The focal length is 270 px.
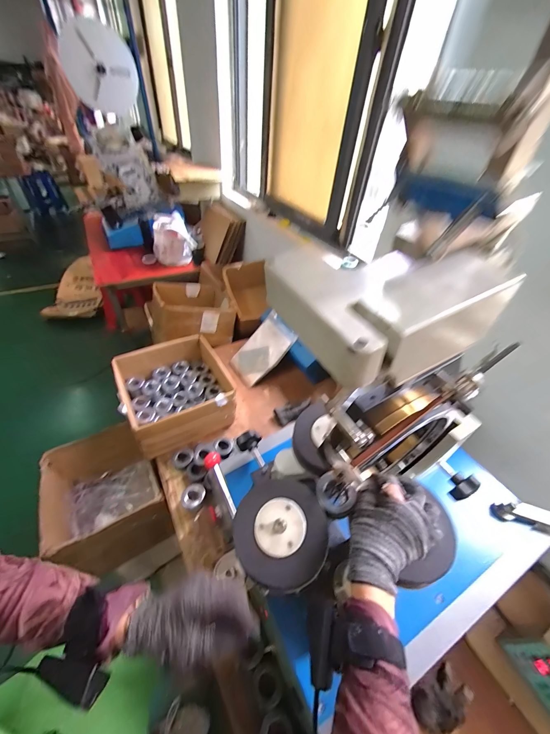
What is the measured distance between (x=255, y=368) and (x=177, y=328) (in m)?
0.366

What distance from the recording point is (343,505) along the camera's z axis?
0.404m

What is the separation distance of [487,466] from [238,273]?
1.275 metres

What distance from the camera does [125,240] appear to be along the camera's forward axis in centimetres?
174.0

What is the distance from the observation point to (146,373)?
1.023 metres

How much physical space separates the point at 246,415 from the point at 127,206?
171.9 centimetres

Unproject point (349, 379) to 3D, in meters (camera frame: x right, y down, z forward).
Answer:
(0.042, 0.007, 0.155)

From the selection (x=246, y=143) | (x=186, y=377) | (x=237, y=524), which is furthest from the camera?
(x=246, y=143)

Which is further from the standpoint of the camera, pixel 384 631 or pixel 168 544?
pixel 168 544

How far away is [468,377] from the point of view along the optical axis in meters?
0.352

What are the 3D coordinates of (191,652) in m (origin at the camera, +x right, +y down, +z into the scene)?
(-0.085, 0.288, 0.277)

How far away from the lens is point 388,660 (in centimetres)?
24.3

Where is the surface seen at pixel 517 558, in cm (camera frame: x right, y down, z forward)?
(46.8, 36.9, 52.9)

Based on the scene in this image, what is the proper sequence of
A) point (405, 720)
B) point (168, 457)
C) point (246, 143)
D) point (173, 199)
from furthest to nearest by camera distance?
point (173, 199) → point (246, 143) → point (168, 457) → point (405, 720)

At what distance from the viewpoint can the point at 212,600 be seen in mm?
291

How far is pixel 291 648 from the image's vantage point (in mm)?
507

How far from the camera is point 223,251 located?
5.647 ft

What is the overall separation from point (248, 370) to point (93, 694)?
2.992 ft

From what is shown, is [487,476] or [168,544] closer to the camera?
[487,476]

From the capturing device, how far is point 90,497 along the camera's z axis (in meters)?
0.918

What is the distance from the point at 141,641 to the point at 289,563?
0.177m

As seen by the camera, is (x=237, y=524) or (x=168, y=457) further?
(x=168, y=457)

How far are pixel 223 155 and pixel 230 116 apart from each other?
8.32 inches
